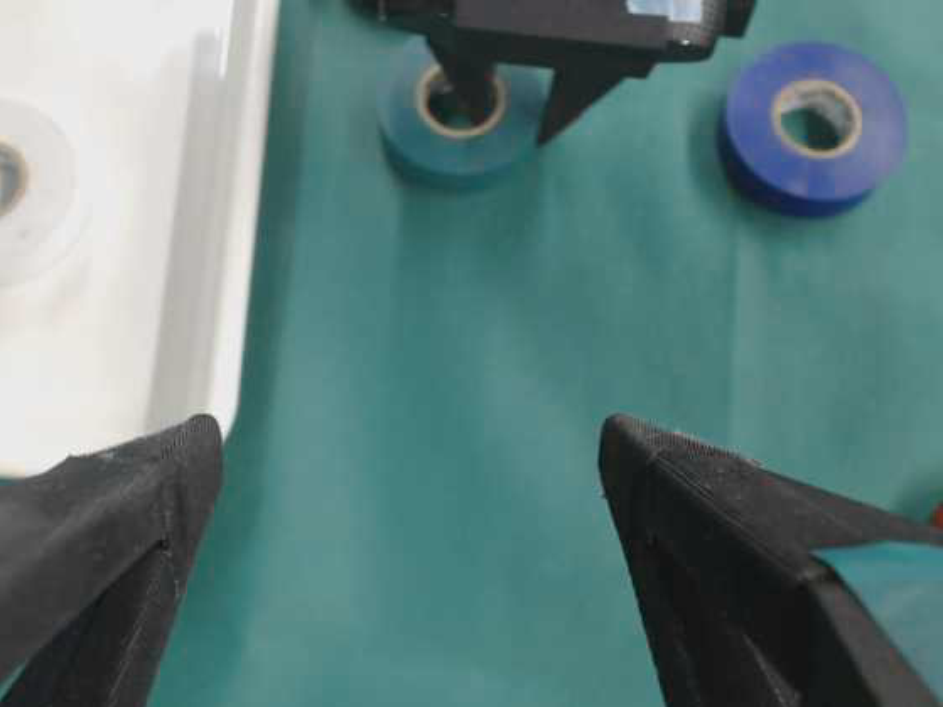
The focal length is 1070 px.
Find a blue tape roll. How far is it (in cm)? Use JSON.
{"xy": [792, 178], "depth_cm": 44.3}
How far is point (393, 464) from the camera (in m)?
0.426
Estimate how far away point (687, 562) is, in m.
0.125
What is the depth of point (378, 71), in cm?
47.7
